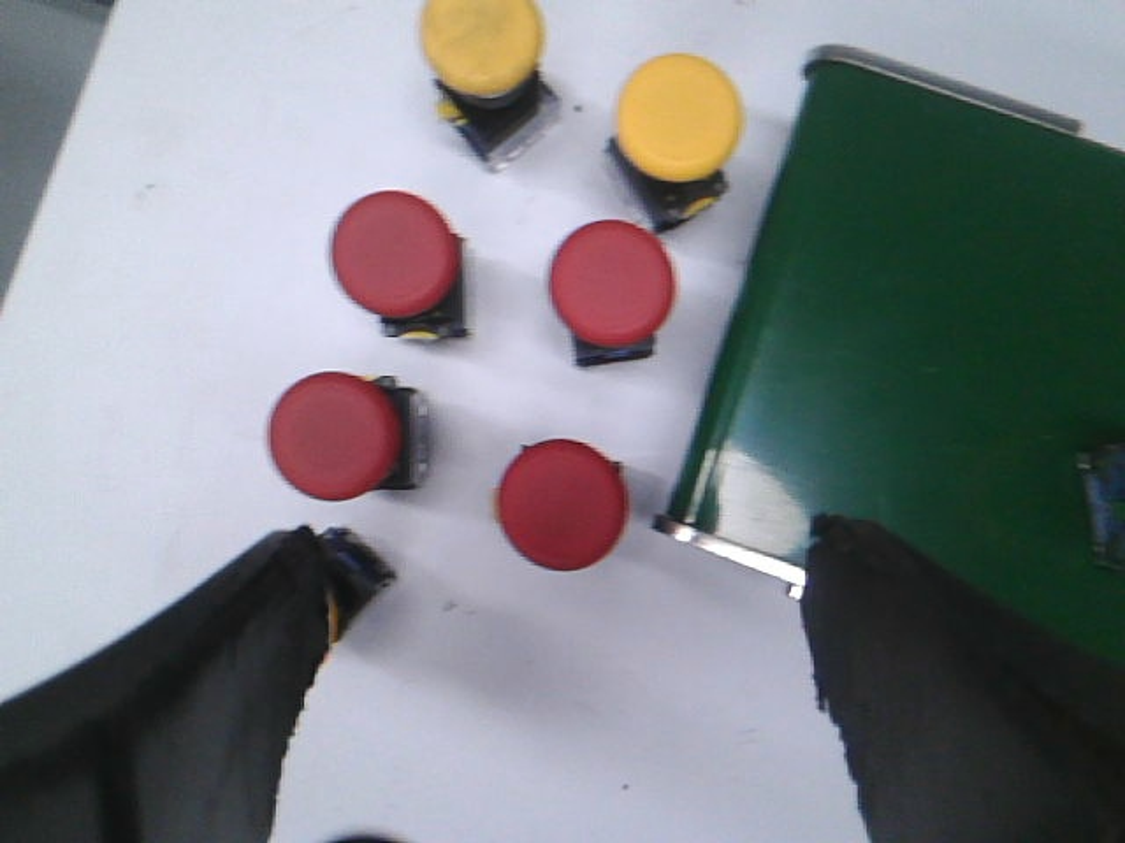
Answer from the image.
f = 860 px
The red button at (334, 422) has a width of 4 centimeters.
